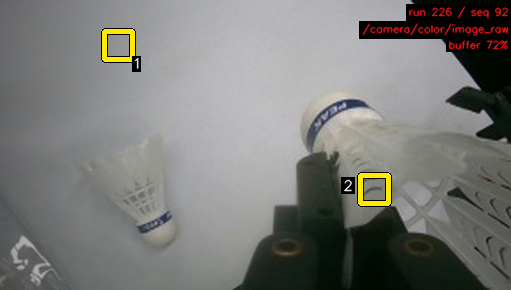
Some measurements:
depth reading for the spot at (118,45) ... 35 cm
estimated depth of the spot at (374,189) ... 9 cm
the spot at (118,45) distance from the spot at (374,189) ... 32 cm
